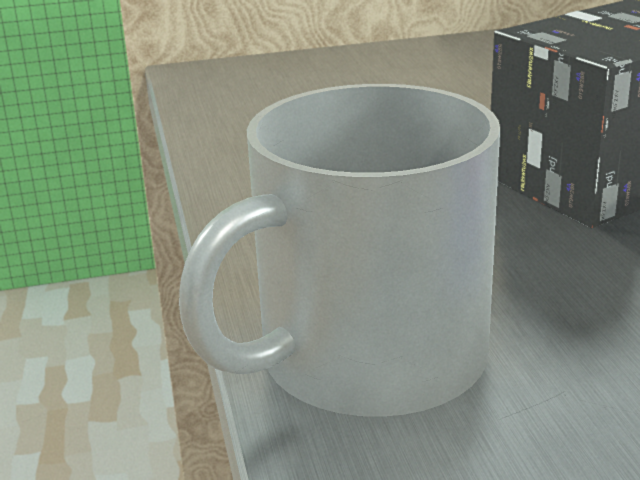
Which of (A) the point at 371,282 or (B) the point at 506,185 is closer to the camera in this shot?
(A) the point at 371,282

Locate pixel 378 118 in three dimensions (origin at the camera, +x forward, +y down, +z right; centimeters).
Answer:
(35.3, -4.4, 2.1)

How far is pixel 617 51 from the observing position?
411mm

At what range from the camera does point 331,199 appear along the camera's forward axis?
285 mm

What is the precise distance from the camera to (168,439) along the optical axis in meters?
1.41

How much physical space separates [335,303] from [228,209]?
0.146 feet

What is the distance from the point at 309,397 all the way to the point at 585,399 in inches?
3.57

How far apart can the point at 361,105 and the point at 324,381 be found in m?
0.10

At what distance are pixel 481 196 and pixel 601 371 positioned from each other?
0.08 m

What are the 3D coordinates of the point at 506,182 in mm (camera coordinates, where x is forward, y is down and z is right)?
(469, -27, 89)

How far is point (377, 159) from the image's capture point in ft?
1.18

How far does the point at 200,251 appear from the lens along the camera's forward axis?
0.28 meters

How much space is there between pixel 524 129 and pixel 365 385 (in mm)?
182

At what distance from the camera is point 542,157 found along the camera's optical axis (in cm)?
44.2

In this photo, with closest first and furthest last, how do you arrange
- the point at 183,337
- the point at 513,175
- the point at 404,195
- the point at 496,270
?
1. the point at 404,195
2. the point at 496,270
3. the point at 513,175
4. the point at 183,337

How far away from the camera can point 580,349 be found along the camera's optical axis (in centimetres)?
34.9

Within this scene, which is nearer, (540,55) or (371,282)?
(371,282)

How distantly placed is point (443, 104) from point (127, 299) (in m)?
1.48

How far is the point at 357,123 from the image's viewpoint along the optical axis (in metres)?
0.35

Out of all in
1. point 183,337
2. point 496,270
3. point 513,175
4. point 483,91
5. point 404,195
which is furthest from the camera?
point 183,337

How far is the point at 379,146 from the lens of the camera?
1.176 feet

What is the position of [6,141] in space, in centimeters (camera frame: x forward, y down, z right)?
(168.1, -16.8, -53.6)

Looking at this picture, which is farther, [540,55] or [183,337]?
[183,337]
